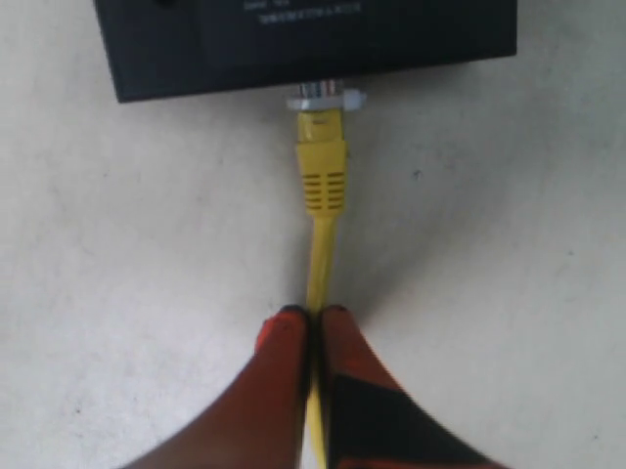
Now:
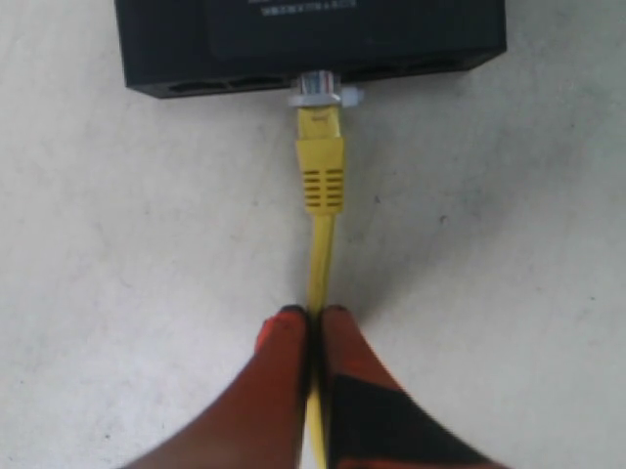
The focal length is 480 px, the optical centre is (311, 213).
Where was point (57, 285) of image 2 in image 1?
[15, 257]
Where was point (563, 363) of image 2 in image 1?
[542, 320]
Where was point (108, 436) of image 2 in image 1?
[78, 410]
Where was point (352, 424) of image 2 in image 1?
on the gripper
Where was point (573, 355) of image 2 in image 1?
[552, 311]
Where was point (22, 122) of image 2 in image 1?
out of view
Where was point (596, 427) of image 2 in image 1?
[576, 383]
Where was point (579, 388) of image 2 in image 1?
[558, 344]
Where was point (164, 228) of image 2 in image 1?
[127, 193]
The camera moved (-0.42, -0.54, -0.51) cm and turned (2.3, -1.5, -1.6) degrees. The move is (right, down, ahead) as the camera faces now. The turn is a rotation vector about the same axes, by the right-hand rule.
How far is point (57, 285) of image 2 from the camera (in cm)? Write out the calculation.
In image 1: (15, 257)
Lens distortion: small
With the camera's turn undone = (15, 257) rotated by (-2.3, 1.5, 1.6) degrees = (30, 268)
Shift in x = 30 - 57 = -27 px
Pixels from centre = 30 - 311 = -281 px
Depth = (focal length × move right - pixels from centre × move ahead) / shift = (480 × (-0.42) - (-281) × (-0.51)) / (-27) = (-201.6 - 143.31) / (-27) = -344.91 / (-27) = 12.8 cm
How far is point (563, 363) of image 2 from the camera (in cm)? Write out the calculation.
In image 1: (542, 320)
Lens distortion: small
With the camera's turn undone = (542, 320) rotated by (-2.3, 1.5, 1.6) degrees = (557, 349)
Shift in y = 349 - 363 = -14 px
Pixels from centre = 349 - 213 = 136 px
Depth = (focal length × move down - pixels from centre × move ahead) / shift = (480 × (-0.54) - 136 × (-0.51)) / (-14) = (-259.2 - (-69.36)) / (-14) = -189.84 / (-14) = 13.6 cm
